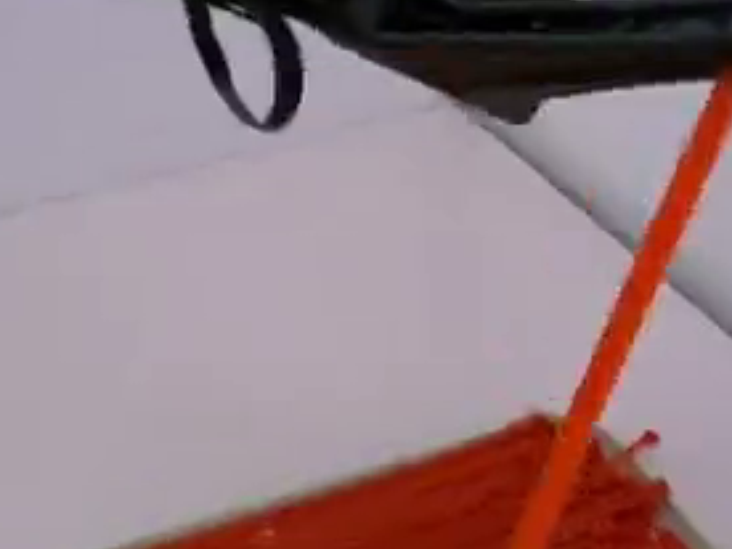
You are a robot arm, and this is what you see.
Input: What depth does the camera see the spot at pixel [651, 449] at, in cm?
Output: 61.4 cm from the camera.
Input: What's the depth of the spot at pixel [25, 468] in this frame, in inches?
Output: The spot at pixel [25, 468] sits about 24.1 in away.
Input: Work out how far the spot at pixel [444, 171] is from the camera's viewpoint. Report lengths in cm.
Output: 90.4 cm from the camera.
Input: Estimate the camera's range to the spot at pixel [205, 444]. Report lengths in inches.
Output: It's roughly 24.7 in from the lens.
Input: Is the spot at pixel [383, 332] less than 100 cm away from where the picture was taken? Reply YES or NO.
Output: YES
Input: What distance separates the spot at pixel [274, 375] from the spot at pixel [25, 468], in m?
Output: Close to 0.170 m.
